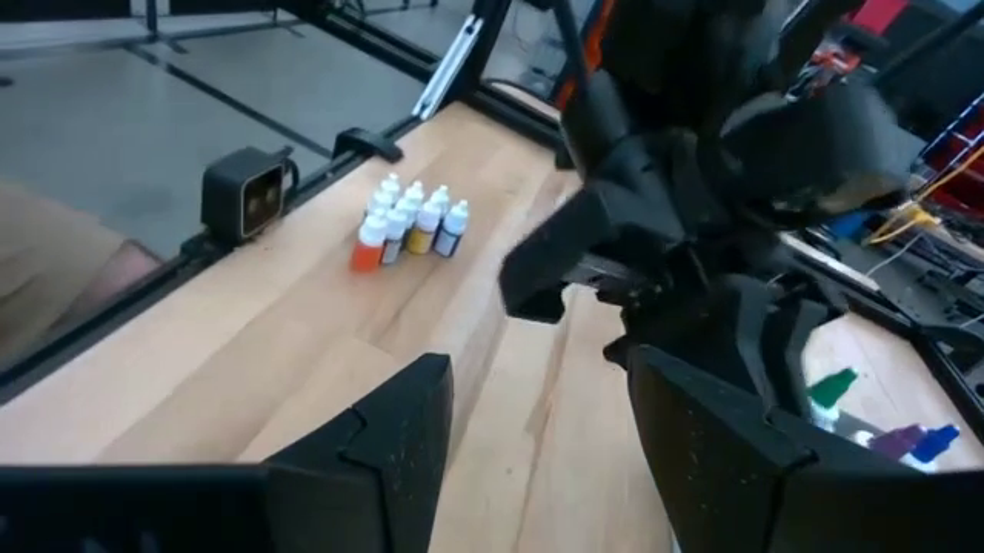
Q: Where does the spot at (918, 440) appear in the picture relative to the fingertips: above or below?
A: Below
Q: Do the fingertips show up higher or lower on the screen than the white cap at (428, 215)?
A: Lower
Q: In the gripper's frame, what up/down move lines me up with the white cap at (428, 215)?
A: 0.033m down
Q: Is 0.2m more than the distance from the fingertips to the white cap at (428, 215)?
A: No
